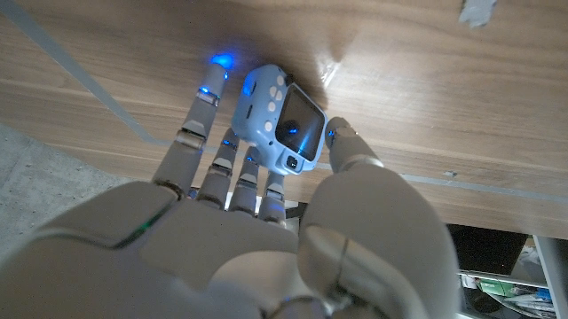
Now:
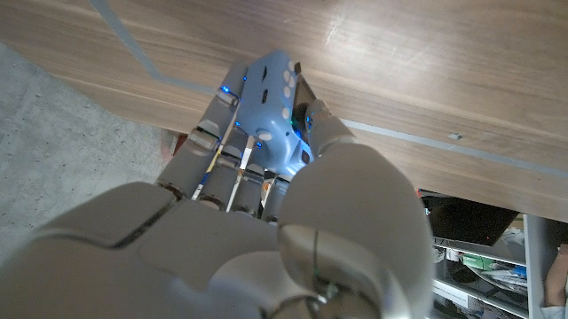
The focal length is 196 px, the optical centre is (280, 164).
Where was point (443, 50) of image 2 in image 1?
[425, 105]
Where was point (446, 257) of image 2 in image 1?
[463, 284]
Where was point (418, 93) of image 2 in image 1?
[407, 140]
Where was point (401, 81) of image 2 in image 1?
[389, 131]
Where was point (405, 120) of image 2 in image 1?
[398, 162]
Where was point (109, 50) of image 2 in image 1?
[102, 121]
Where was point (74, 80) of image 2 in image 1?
[67, 146]
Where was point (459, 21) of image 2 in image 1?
[436, 84]
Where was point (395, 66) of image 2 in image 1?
[381, 121]
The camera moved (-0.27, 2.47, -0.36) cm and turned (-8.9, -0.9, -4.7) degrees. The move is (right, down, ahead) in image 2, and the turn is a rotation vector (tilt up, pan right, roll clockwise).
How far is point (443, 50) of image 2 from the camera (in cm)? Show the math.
Same point in image 1: (425, 105)
Lens distortion: small, but non-square pixels can throw off triangulation
Estimated depth ≈ 15.4 cm
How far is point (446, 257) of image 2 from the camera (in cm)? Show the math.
Same point in image 1: (463, 284)
Lens distortion: small, but non-square pixels can throw off triangulation
Estimated depth ≈ 195.8 cm
